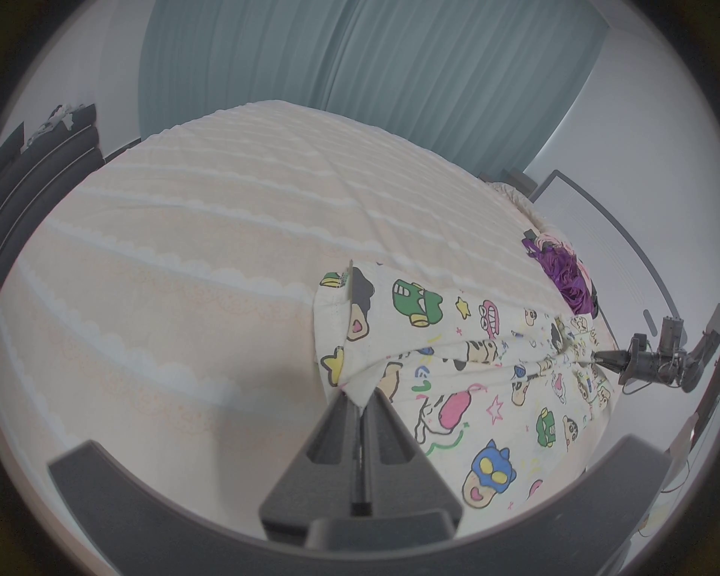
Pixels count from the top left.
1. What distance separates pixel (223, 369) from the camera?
9.2cm.
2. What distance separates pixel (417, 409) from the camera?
11.1cm.
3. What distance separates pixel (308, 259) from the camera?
16.3cm.
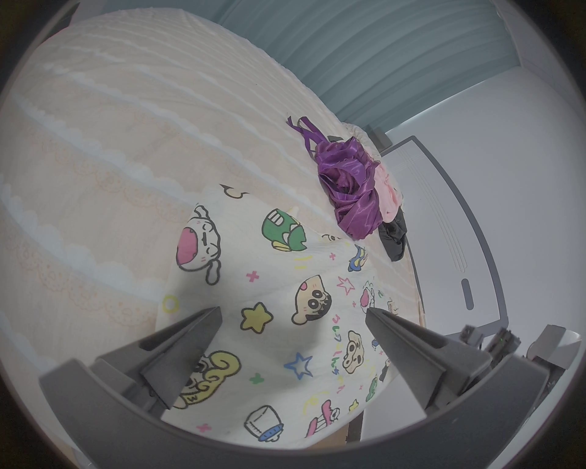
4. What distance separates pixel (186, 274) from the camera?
9.3cm.
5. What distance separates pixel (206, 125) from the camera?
14.9cm.
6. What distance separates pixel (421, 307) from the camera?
62.5cm.
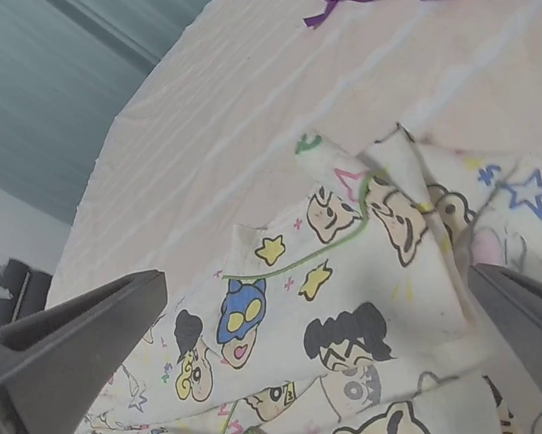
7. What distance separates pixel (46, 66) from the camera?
138.9cm.
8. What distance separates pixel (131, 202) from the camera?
56.5cm.
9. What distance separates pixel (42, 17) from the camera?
119.1cm.
